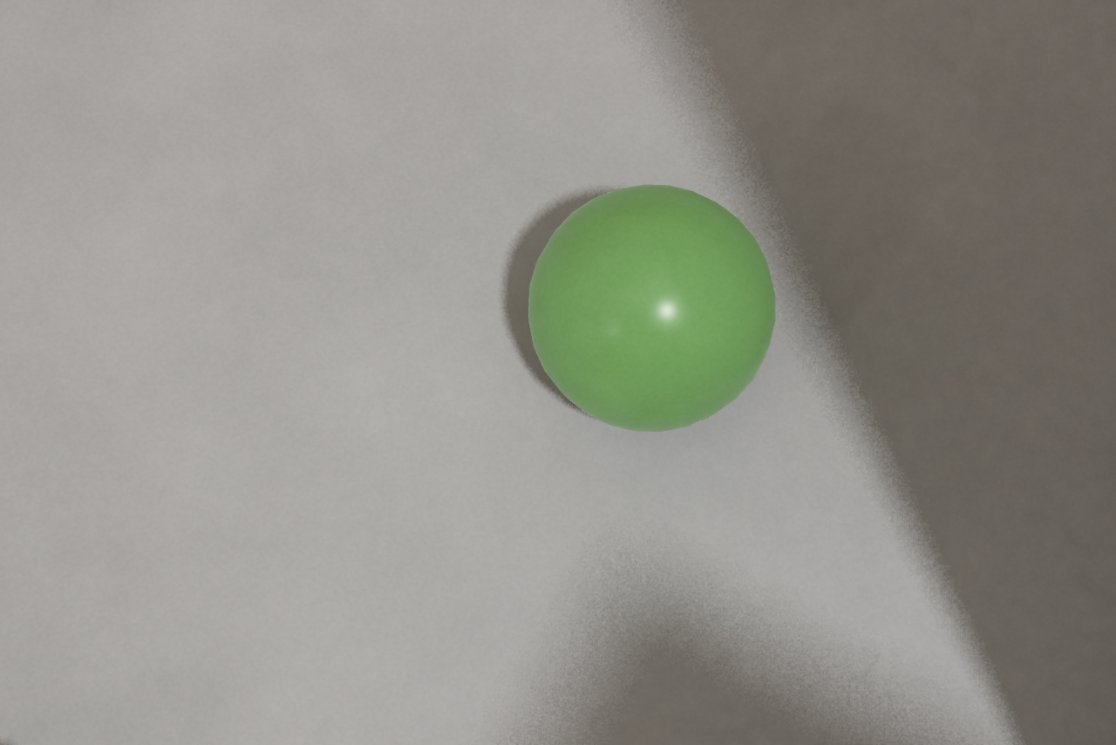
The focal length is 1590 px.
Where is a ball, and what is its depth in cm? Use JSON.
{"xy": [651, 308], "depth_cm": 23.8}
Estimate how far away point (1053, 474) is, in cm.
26.9
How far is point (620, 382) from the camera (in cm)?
24.3
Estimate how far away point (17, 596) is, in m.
0.260
